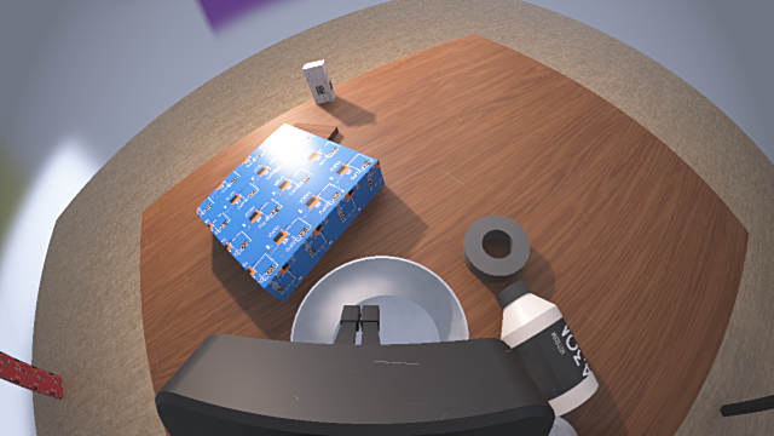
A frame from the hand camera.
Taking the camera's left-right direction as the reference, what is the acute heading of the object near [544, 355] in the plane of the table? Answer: 69 deg.
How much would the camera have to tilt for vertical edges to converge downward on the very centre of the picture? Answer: 35 deg.
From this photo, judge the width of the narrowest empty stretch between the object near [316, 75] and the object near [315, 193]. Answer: 4.3 inches.
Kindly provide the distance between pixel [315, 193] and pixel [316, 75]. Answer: 10.1 inches.
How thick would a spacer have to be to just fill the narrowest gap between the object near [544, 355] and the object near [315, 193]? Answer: 6.9 inches.
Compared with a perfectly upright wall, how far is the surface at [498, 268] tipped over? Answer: 90 deg.
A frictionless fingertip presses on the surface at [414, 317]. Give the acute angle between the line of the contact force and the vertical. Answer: 0 deg.
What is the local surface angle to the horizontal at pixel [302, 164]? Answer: 0 deg.
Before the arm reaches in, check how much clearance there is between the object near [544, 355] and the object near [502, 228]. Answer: 0.5 inches.
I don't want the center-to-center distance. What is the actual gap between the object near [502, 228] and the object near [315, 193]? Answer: 4.7 inches.
